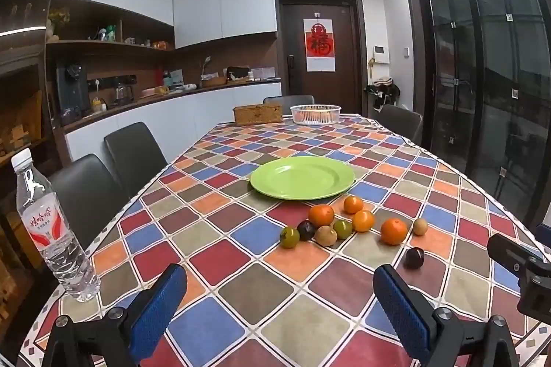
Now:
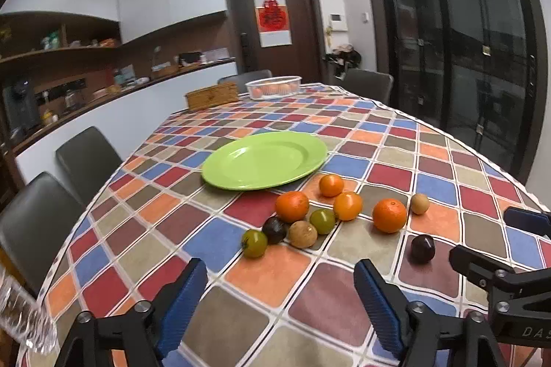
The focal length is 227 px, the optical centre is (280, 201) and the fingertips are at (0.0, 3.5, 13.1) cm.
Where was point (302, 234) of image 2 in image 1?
[326, 235]
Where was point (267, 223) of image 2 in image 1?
[301, 224]
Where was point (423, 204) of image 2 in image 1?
[422, 227]
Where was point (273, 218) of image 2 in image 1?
[306, 221]
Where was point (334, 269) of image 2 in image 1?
[346, 263]
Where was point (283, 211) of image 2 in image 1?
[314, 218]
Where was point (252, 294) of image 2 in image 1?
[283, 272]
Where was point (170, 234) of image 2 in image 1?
[220, 224]
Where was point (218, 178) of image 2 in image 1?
[264, 187]
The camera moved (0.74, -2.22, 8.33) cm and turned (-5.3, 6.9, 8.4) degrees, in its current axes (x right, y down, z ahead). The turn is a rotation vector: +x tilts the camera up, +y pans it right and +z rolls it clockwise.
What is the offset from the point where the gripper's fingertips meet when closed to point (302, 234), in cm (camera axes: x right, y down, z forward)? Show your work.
Same point in image 1: (326, 235)
Lens distortion: small
With the camera's turn undone = (326, 235) rotated by (5.3, -6.9, -8.4) degrees = (301, 208)
Shift in y = 208 − 234 = -26 px
Pixels from centre = 208 − 201 = 7 px
Depth = (focal length × move down − pixels from centre × move ahead) ÷ shift = (227 × (-2.22) − 7 × 8.33) ÷ (-26) = (-503.94 − 58.31) ÷ (-26) = -562.25 ÷ (-26) = 21.6 cm
Right of the camera = (x − centre x) × depth ÷ focal length = (302 − 280) × 21.6 ÷ 227 = 2.1 cm
Down from the camera = (y − centre y) × depth ÷ focal length = (234 − 201) × 21.6 ÷ 227 = 3.1 cm
From the fingertips = (right, down, depth) − fingertips = (2.1, 3.1, 21.6) − (0.0, 3.5, 13.1) = (2.1, -0.4, 8.5) cm
If I closed now, would that point be between the fingertips? no
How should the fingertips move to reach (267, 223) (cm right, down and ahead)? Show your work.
Same point in image 1: (301, 224)
Lens distortion: small
With the camera's turn undone = (301, 224) rotated by (5.3, -6.9, -8.4) degrees = (275, 202)
Shift in y = 202 − 223 = -21 px
Pixels from centre = 202 − 201 = 1 px
Depth = (focal length × move down − pixels from centre × move ahead) ÷ shift = (227 × (-2.22) − 1 × 8.33) ÷ (-21) = (-503.94 − 8.33) ÷ (-21) = -512.27 ÷ (-21) = 24.4 cm
Right of the camera = (x − centre x) × depth ÷ focal length = (267 − 280) × 24.4 ÷ 227 = -1.4 cm
Down from the camera = (y − centre y) × depth ÷ focal length = (223 − 201) × 24.4 ÷ 227 = 2.4 cm
From the fingertips = (right, down, depth) − fingertips = (-1.4, 2.4, 24.4) − (0.0, 3.5, 13.1) = (-1.4, -1.1, 11.3) cm
If I closed now, would that point be between the fingertips? no
